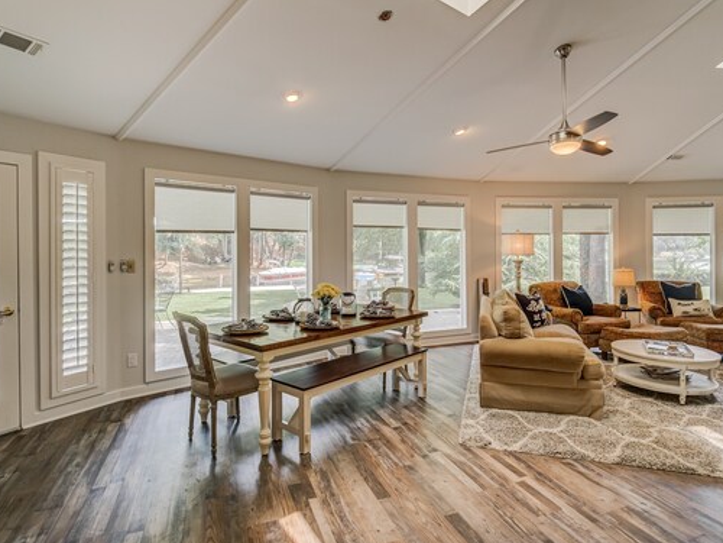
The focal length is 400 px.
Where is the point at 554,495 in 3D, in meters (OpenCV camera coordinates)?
(1.11, 1.29, 2.25)

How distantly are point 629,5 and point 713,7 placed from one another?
0.87 metres

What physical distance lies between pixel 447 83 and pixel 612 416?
3.37 m

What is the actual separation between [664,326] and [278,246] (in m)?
5.27

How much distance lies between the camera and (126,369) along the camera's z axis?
13.2ft

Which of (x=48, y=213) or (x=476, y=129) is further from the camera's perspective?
(x=476, y=129)

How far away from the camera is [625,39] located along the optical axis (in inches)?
143

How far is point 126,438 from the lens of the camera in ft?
10.2

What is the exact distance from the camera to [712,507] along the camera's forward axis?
82.7 inches

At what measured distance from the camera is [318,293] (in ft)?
11.2

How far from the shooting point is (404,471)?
2.56 meters

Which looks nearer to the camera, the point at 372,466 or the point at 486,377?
the point at 372,466

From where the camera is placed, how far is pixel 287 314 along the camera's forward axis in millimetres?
3590

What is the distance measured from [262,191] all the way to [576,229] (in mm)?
4998

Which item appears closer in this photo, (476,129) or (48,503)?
(48,503)

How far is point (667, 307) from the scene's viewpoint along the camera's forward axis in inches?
226

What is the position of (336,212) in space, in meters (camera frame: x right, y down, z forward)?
(-0.34, -0.80, 5.49)

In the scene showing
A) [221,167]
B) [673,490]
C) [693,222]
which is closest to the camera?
[673,490]

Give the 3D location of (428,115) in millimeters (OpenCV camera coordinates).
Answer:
(742, -1709, 4440)

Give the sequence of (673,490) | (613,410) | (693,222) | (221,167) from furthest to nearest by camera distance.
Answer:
(693,222) → (221,167) → (613,410) → (673,490)

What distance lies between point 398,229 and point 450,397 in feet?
9.33

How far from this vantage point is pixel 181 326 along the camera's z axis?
298cm

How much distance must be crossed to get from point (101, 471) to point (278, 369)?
2300 millimetres
